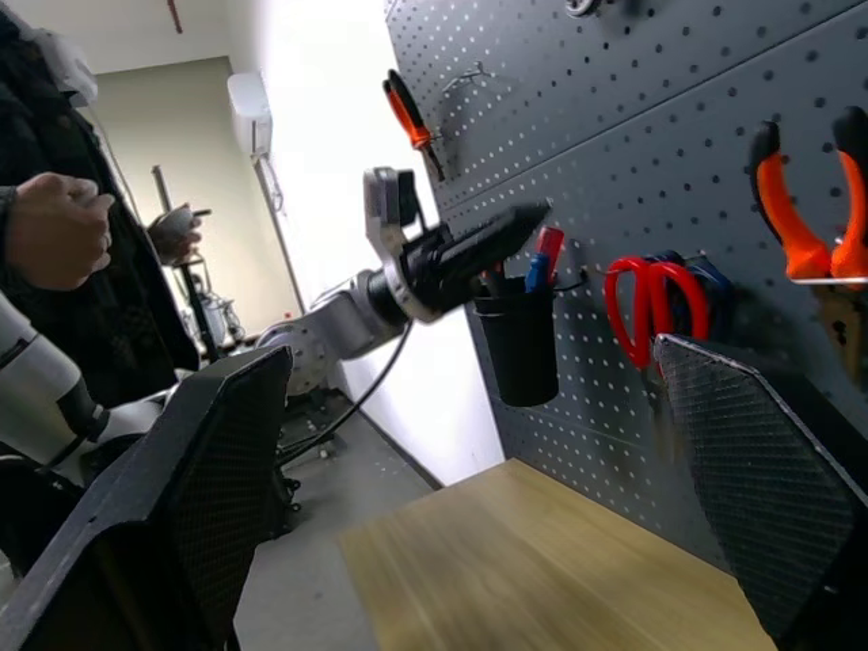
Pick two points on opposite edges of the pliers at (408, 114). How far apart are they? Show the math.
True size: about 15.2 cm
Edge pixels: (388, 74), (441, 181)
Size in the image = sqrt((441 - 388)^2 + (181 - 74)^2) = 119 px
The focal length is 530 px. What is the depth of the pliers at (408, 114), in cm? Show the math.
Distance from the camera = focal length * true size / size in the image = 530 * 15.2 / 119 = 67.7 cm
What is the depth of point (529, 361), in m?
0.500
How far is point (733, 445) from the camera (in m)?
0.080
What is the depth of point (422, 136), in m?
0.695
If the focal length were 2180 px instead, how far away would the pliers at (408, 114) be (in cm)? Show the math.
Distance from the camera = focal length * true size / size in the image = 2180 * 15.2 / 119 = 278.5 cm
